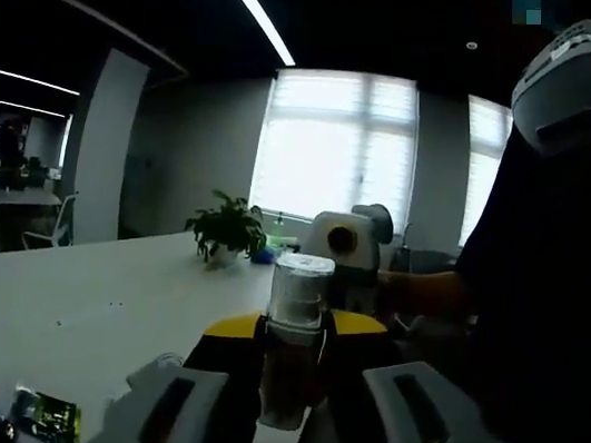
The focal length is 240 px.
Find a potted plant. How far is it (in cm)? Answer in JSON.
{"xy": [227, 229], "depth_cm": 105.9}
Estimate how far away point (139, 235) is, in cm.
325.3
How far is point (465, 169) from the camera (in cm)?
205.9
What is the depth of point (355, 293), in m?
0.198
